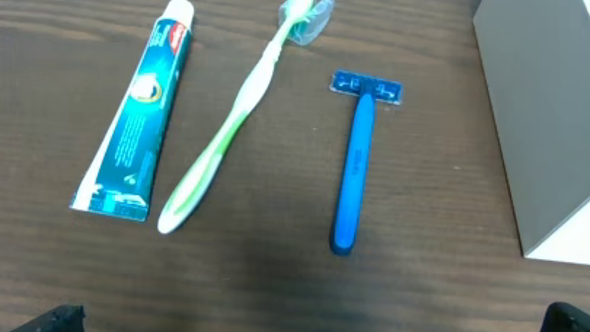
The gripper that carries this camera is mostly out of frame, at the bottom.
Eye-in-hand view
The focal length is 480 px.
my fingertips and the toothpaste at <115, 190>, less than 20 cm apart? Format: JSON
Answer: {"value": true}
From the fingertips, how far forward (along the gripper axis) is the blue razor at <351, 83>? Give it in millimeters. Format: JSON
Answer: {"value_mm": 204}
